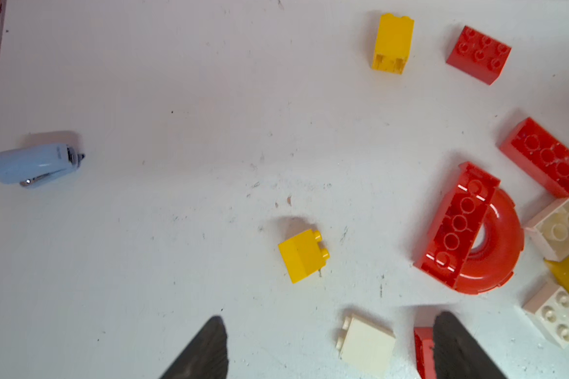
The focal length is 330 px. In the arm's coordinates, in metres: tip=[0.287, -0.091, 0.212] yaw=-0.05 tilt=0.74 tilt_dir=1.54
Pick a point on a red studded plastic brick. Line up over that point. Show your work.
Red studded plastic brick: pixel (478, 54)
Spot straight below the gripper: (329, 277)
Error right in the image ≈ 0.140 m
Error up in the image ≈ 0.187 m
Image right, in the arm's axes = (cos(yaw), sin(yaw)) = (cos(-0.05), sin(-0.05)) = (0.999, -0.050)
Image up, in the arm's axes = (-sin(yaw), cos(yaw)) = (0.050, 0.999)
Move = error right * image right + error up * image up = 0.140 * (0.999, -0.050) + 0.187 * (0.050, 0.999) = (0.149, 0.180) m
Goal = tip + move = (0.287, -0.091) + (0.149, 0.180) = (0.436, 0.089) m
Distance to move = sqrt(0.149^2 + 0.180^2) = 0.234 m
Lined up to begin with (within 0.02 m)? 0.234 >= 0.02, so no
